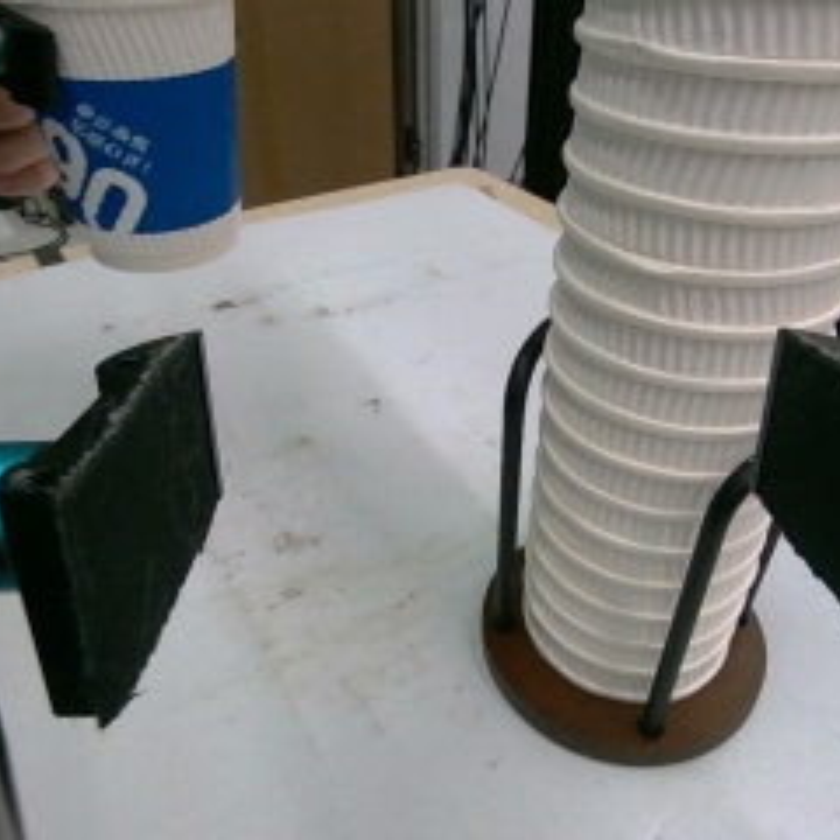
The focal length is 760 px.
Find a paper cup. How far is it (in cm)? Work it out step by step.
Position in the image: (141, 127)
Edge pixels: (48, 136), (237, 129)
Size in the image = √((237 − 48)² + (136 − 129)²) = 189 px
True size ≈ 6.1 cm
Depth = focal length × true size / size in the image = 760 × 6.1 / 189 = 24.5 cm
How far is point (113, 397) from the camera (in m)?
0.082
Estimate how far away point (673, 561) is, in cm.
22.3
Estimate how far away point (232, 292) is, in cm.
55.9
